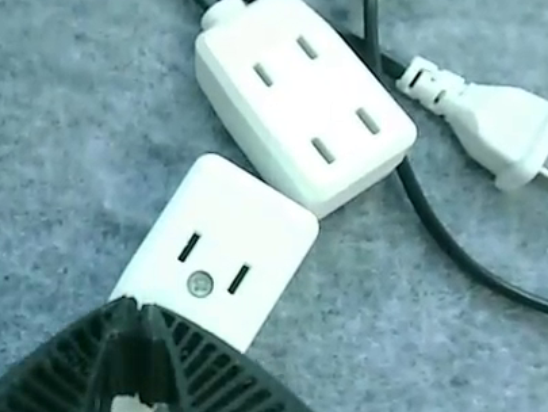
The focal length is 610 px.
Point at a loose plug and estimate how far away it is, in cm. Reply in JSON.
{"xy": [501, 132], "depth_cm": 14.1}
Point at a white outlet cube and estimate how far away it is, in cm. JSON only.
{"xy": [214, 247], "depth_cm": 11.5}
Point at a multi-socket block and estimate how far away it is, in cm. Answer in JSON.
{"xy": [303, 99], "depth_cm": 12.8}
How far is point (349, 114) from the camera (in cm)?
12.7
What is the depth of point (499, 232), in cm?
14.6
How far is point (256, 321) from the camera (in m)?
0.11
